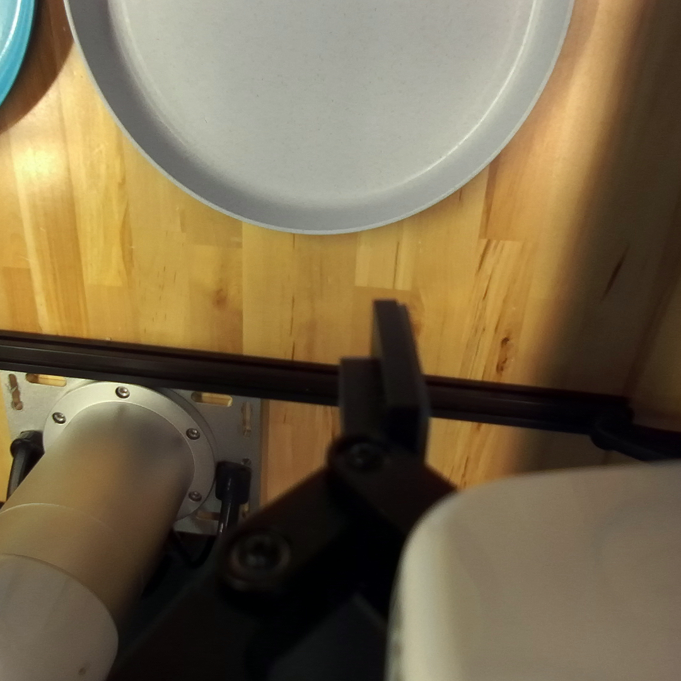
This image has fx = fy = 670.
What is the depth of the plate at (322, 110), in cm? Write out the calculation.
True size ≈ 21.5 cm
Opposite edges: (116, 116), (525, 116)
Size in the image = 525 − 116 = 409 px
Depth = focal length × true size / size in the image = 670 × 21.5 / 409 = 35.2 cm
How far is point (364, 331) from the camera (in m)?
0.43
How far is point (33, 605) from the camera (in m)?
0.31
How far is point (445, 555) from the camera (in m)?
0.07
